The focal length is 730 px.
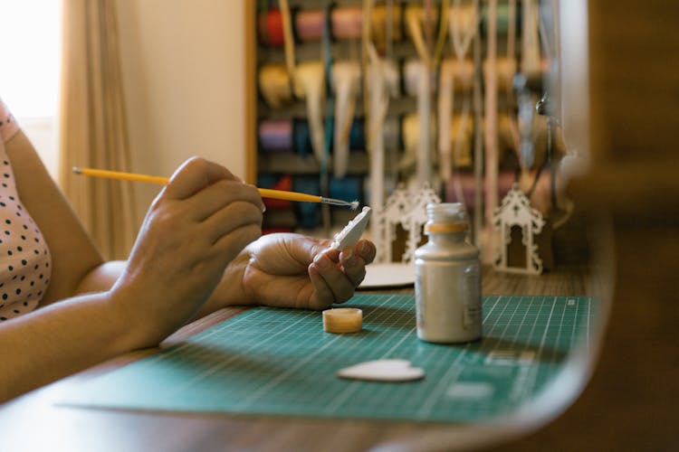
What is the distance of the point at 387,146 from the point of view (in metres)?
2.55

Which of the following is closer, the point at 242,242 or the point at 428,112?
the point at 242,242

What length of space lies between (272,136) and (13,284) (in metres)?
1.54

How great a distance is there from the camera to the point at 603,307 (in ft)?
1.23

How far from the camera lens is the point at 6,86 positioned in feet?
9.25

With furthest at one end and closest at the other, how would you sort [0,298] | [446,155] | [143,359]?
1. [446,155]
2. [0,298]
3. [143,359]

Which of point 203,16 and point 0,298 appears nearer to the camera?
point 0,298

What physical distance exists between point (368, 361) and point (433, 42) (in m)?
1.91

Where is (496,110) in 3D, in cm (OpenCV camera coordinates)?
(51, -37, 237)

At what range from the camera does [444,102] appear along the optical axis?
242cm

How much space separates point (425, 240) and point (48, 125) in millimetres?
1874

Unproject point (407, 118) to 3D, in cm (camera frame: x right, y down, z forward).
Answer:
(23, -36, 247)

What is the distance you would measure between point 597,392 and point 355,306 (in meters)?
0.72

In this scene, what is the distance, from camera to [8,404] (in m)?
0.60

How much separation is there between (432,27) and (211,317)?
5.60 feet

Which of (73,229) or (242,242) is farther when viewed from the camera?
(73,229)

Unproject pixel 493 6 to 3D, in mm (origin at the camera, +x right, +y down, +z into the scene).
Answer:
(498, -708, 2363)

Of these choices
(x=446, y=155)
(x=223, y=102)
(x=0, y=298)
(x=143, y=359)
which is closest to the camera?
(x=143, y=359)

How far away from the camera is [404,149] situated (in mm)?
2498

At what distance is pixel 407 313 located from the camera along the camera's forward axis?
1.00 meters

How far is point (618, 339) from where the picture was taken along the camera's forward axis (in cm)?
37

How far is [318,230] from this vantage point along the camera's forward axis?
2639mm

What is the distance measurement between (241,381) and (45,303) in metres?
0.71
